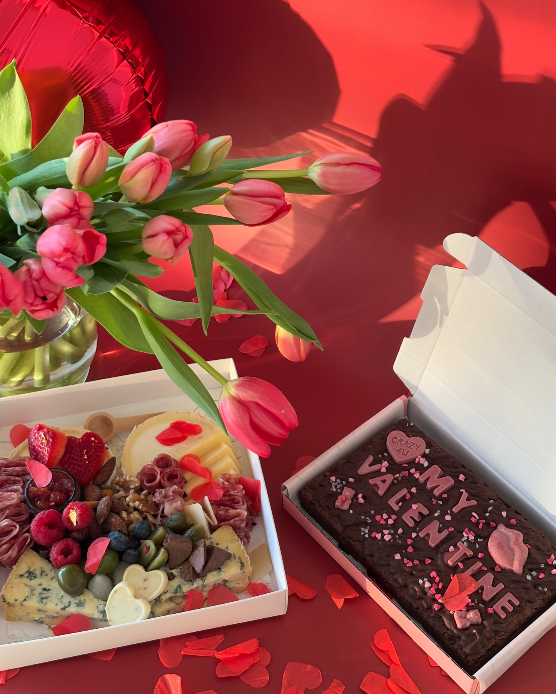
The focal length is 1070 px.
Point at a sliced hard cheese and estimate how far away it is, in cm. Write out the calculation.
Position in the image: (191, 444)
Opposite edges: (124, 448), (223, 433)
Span in the image = √((223 − 124)² + (448 − 433)²) = 100 px
True span ≈ 8.6 cm
Distance from the camera = focal length × true span ÷ span in the image = 1070 × 8.6 ÷ 100 = 92.0 cm
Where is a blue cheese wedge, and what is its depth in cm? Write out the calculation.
Position in the image: (212, 579)
Opposite edges: (154, 614), (244, 549)
Span in the image = √((244 − 154)² + (614 − 549)²) = 111 px
True span ≈ 8.8 cm
Distance from the camera = focal length × true span ÷ span in the image = 1070 × 8.8 ÷ 111 = 84.8 cm
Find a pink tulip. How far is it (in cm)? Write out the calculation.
Position in the image: (256, 414)
Opposite edges: (226, 383), (282, 440)
Span in the image = √((282 − 226)² + (440 − 383)²) = 80 px
True span ≈ 5.2 cm
Distance from the camera = focal length × true span ÷ span in the image = 1070 × 5.2 ÷ 80 = 69.5 cm
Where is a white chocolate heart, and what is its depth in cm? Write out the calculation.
Position in the image: (126, 605)
Opposite edges: (108, 595), (147, 617)
Span in the image = √((147 − 108)² + (617 − 595)²) = 45 px
True span ≈ 3.4 cm
Distance from the camera = focal length × true span ÷ span in the image = 1070 × 3.4 ÷ 45 = 80.8 cm
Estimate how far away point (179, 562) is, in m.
0.842
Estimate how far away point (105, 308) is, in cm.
74.2
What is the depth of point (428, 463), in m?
0.918
